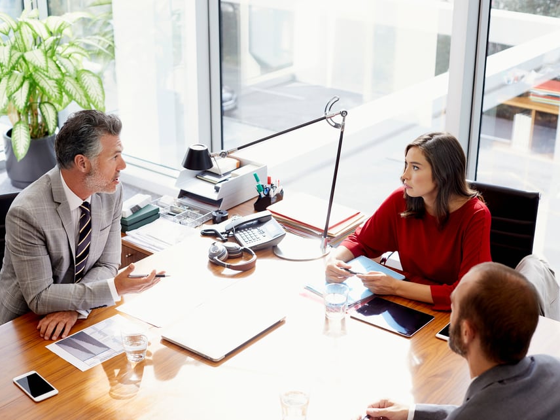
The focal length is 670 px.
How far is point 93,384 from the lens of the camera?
2005 millimetres

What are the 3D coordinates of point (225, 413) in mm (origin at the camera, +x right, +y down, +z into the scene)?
(-155, 578, 1883)

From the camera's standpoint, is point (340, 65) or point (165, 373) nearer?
point (165, 373)

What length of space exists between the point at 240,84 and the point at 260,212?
176 cm

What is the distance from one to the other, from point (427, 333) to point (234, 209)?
137 cm

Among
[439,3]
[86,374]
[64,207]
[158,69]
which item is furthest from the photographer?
[158,69]

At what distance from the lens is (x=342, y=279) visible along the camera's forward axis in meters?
2.64

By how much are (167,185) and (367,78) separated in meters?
1.81

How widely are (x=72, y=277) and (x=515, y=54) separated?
242cm

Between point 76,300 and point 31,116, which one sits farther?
point 31,116

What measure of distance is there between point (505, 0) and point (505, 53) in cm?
27

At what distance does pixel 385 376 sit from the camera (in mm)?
2070

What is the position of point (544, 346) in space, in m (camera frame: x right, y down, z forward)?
(0.87, 0.45, 2.19)

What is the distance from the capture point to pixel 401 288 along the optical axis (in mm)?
2524

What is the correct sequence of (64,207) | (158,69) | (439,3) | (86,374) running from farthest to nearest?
(158,69)
(439,3)
(64,207)
(86,374)

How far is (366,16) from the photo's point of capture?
384 cm

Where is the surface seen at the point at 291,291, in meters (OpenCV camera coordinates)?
(0.04, 0.31, 2.57)

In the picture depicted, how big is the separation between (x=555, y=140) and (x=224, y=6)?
2.27m

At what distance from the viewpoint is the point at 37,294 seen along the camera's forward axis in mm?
2367

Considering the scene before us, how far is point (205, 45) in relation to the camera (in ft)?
14.8

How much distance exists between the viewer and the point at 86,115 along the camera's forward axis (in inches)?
99.6

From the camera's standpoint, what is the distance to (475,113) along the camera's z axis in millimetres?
3579
